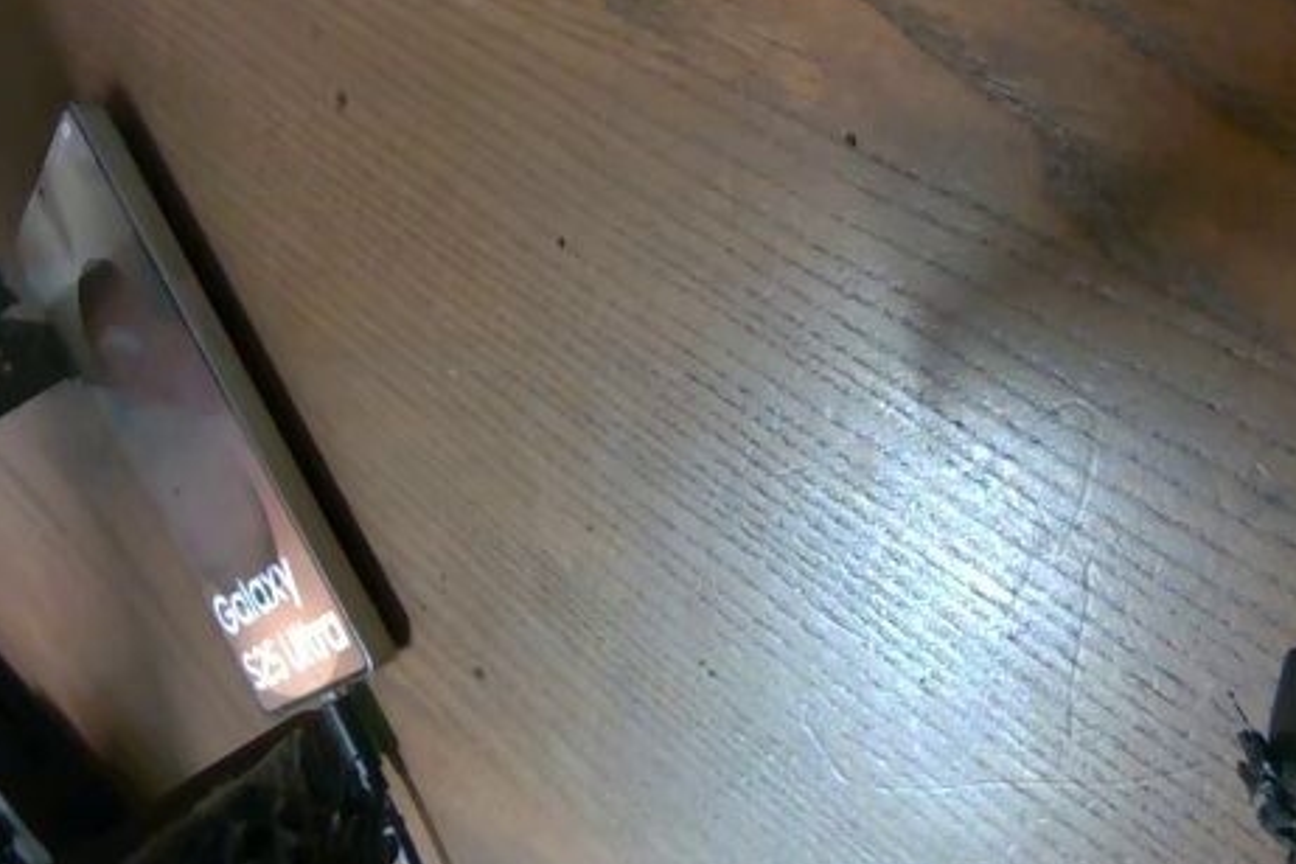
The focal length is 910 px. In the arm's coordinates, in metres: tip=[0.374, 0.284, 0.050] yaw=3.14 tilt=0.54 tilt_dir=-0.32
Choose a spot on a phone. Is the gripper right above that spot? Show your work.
Phone: at (183, 483)
Spot straight below the gripper: (963, 559)
Gap right in the image ≈ -0.233 m
Gap up in the image ≈ -0.028 m (measured parallel to the ground, though from here the point appears above the landing spot)
Image right, in the arm's axes = (cos(yaw), sin(yaw)) = (cos(3.14), sin(3.14)) = (-1.000, 0.002)
Image up, in the arm's axes = (-sin(yaw), cos(yaw)) = (-0.002, -1.000)
Move = gap right × image right + gap up × image up = -0.233 × (-1.000, 0.002) + (-0.028) × (-0.002, -1.000) = (0.233, 0.028) m
Target = tip + move = (0.374, 0.284) + (0.233, 0.028) = (0.607, 0.312) m
Length of the move = √(0.233² + 0.028²) = 0.235 m
Lined up (within 0.02 m)? 0.235 ≥ 0.02, so no
